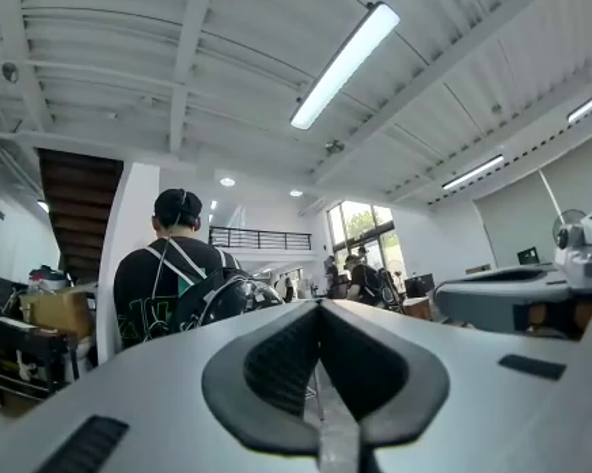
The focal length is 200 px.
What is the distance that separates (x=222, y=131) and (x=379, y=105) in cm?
173.4

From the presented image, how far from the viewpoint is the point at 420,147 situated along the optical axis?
243.5 cm

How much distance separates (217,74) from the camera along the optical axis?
135.2 centimetres

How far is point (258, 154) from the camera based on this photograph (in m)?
2.470

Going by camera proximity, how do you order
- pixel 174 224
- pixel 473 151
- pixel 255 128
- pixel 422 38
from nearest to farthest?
pixel 174 224 < pixel 422 38 < pixel 255 128 < pixel 473 151

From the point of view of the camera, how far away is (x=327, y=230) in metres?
6.337

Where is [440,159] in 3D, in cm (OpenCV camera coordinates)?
(241.2, -122.9, 275.9)

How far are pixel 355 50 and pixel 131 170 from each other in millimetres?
2506

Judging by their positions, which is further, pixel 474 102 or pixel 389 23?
pixel 474 102

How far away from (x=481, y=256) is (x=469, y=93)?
3.847m

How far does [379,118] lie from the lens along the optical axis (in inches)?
70.87

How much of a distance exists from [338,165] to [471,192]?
3775 millimetres

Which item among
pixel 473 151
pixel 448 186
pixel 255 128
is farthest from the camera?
pixel 448 186

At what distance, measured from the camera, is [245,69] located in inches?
52.88

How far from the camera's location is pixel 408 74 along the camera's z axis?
4.436ft

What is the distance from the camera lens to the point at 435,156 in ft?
8.739

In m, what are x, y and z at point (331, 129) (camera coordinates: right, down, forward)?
(0.400, -1.219, 2.112)

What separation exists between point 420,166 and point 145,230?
4.785 meters

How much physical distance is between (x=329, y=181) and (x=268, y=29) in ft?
7.551

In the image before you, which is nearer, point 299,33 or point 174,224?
point 174,224

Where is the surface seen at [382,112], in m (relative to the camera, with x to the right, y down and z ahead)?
(0.884, -1.278, 1.756)

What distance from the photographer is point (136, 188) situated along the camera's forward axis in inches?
89.59

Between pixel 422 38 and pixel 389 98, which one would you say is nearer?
pixel 422 38
